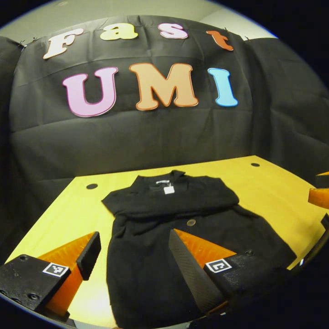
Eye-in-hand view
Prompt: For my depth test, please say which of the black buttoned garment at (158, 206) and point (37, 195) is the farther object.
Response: point (37, 195)

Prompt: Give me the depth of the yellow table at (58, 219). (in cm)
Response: 31 centimetres

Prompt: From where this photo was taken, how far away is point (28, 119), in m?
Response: 0.50 metres

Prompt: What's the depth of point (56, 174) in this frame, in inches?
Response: 25 inches

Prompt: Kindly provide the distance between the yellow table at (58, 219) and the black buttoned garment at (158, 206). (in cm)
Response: 30 centimetres

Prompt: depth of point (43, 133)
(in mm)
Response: 552 millimetres

